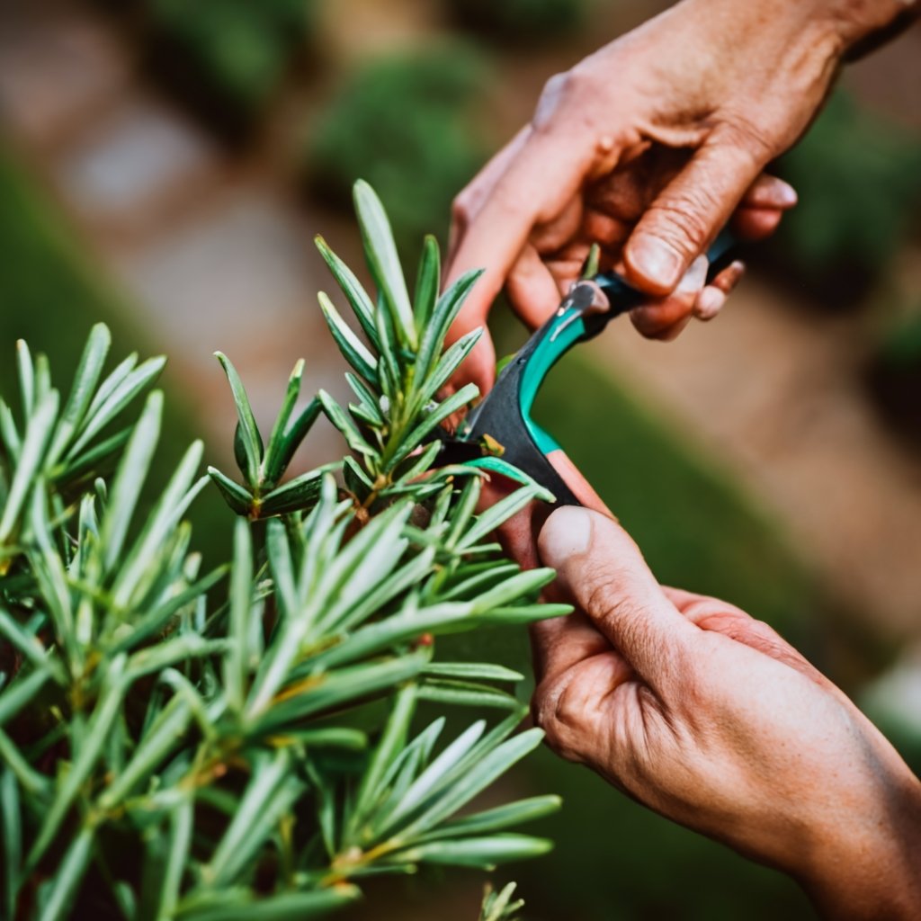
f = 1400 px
> How wide is the pruning shears at (529, 371), for grasping purposes, in cm?
5.4
> How far away does the pruning shears at (529, 371) sit from the point where this was shot, in cm?
47.9
> So how far away from us is the teal handle at (585, 329) in this picture, in cm?
51.3
